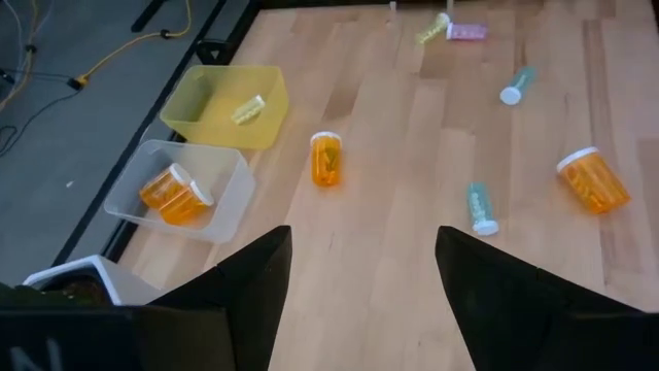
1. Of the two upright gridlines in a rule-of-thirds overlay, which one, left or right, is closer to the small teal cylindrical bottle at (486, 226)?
Right.
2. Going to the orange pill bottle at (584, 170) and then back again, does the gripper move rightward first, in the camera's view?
Yes.
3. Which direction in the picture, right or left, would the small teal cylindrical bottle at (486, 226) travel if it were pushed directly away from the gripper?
Right.
